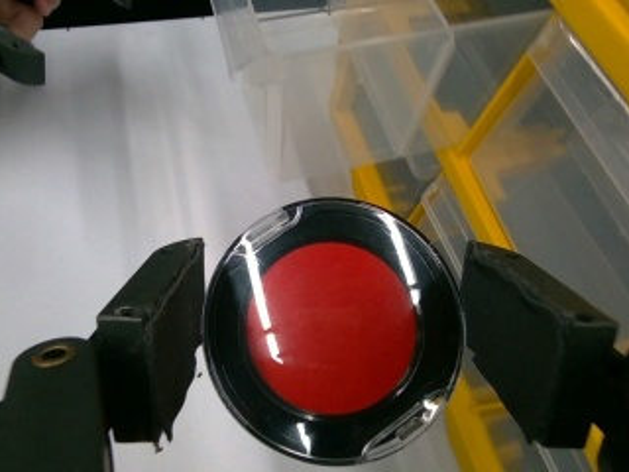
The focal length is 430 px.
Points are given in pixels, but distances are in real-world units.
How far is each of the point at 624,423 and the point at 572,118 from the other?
0.123m

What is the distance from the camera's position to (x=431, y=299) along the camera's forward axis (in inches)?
3.38

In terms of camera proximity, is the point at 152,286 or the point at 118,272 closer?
the point at 152,286

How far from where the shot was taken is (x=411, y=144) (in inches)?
8.34

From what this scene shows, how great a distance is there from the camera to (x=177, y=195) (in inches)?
12.95

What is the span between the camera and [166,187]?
331 millimetres

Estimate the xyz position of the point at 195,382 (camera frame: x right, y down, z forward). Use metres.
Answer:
(-0.076, 0.094, 0.270)

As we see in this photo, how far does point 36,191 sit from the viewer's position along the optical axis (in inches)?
12.34

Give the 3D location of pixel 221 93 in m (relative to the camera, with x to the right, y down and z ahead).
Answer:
(-0.085, -0.129, 0.382)

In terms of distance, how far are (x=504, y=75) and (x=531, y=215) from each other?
0.202 feet

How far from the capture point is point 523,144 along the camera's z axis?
0.191m

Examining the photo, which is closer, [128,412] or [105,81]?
[128,412]

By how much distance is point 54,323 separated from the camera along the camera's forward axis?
274mm

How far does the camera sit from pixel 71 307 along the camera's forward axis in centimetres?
27.9

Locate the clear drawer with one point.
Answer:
(337,59)

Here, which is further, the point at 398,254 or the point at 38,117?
the point at 38,117

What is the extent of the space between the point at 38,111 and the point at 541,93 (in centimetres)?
36.9

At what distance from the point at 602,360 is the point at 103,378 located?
77 millimetres
